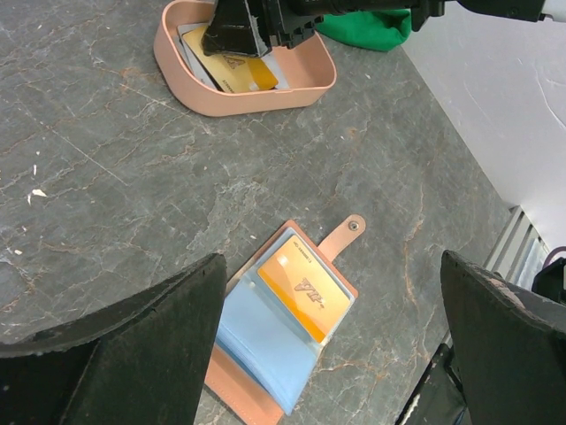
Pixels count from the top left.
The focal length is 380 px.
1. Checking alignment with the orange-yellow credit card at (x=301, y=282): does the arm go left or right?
left
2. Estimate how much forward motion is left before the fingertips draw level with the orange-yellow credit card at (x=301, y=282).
8.9 centimeters in the pointing direction.
